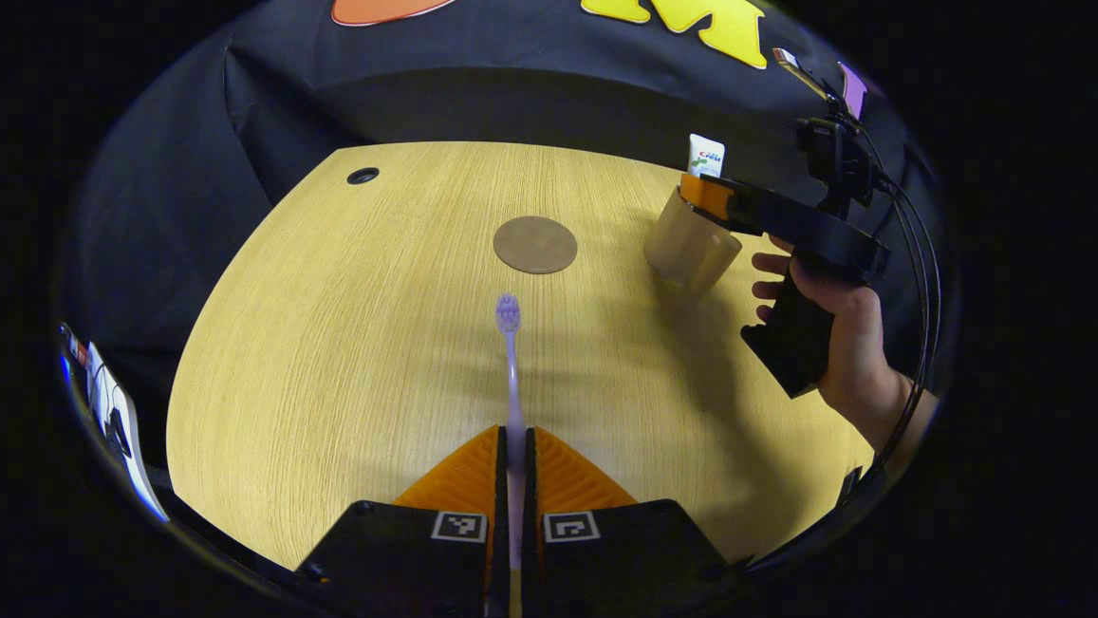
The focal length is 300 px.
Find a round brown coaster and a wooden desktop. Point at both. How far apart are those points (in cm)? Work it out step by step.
Round brown coaster: at (535, 244), depth ~ 30.6 cm
Wooden desktop: at (315, 342), depth ~ 21.2 cm
Difference in the image plane ~ 22.0 cm
Depth difference = 30.6 - 21.2 = 9.4 cm
Distance = sqrt(difference in the image plane**2 + depth difference**2) = sqrt(22.0**2 + 9.4**2) = 23.9 cm
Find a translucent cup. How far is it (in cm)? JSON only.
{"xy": [687, 247], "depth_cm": 26.1}
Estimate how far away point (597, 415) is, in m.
0.208
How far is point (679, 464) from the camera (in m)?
0.185
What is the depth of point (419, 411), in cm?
19.5
